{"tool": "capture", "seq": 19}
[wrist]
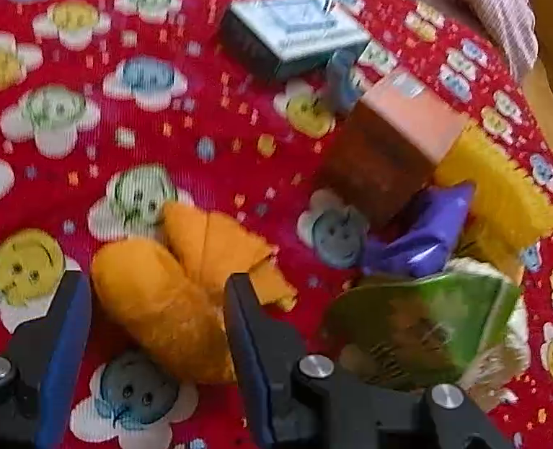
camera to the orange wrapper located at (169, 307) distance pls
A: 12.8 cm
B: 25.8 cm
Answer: A: 12.8 cm
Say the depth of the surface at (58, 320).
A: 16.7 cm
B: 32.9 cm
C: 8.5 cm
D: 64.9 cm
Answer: C: 8.5 cm
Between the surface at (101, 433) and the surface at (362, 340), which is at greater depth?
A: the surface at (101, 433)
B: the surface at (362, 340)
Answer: B: the surface at (362, 340)
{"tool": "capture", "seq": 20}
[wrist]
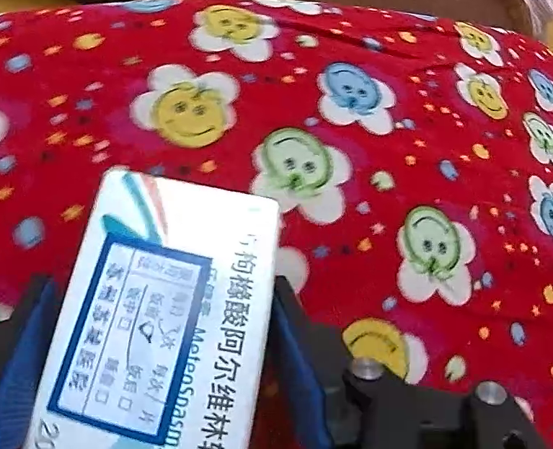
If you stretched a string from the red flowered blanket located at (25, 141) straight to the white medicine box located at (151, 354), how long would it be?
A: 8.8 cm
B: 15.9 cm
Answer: A: 8.8 cm
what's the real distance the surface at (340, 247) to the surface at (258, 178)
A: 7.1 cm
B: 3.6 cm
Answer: B: 3.6 cm
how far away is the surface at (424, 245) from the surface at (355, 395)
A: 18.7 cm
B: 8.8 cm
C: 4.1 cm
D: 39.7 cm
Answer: B: 8.8 cm
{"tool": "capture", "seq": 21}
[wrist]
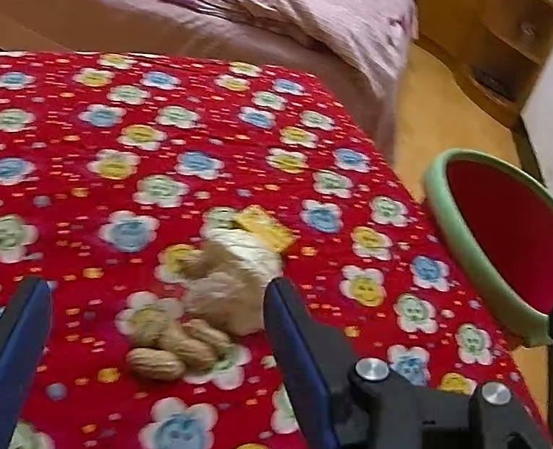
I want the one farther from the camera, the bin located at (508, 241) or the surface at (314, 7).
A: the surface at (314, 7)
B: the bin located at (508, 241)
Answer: A: the surface at (314, 7)
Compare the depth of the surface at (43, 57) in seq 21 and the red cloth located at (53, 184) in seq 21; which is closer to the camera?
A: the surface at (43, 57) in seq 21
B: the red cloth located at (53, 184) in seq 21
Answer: B: the red cloth located at (53, 184) in seq 21
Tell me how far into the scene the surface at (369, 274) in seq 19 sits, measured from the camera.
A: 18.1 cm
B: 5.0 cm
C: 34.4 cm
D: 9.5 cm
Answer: A: 18.1 cm
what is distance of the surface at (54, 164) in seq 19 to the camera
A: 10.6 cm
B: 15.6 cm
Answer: B: 15.6 cm
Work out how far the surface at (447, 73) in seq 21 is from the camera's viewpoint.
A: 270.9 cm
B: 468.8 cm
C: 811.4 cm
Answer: A: 270.9 cm
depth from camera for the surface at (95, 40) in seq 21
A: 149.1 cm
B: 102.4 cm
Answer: B: 102.4 cm
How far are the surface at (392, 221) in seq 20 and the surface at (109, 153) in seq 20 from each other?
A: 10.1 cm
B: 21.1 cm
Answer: A: 10.1 cm
